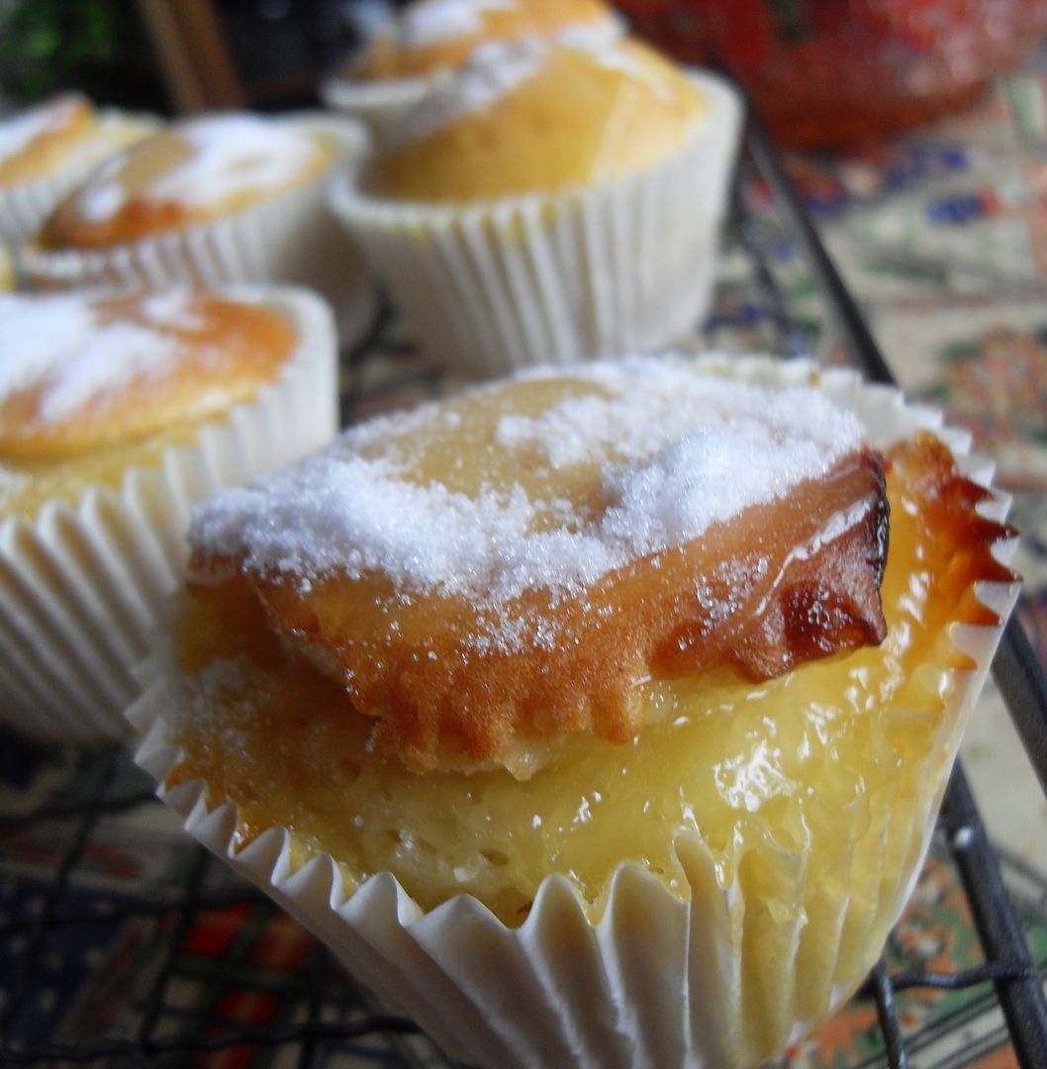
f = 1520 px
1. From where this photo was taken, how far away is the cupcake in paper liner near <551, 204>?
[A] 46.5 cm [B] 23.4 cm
B
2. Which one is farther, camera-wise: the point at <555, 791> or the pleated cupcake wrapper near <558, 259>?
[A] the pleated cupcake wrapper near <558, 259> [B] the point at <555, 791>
A
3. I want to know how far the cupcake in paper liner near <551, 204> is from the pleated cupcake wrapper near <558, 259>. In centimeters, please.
1.2 cm
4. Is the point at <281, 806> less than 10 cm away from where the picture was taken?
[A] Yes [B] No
B
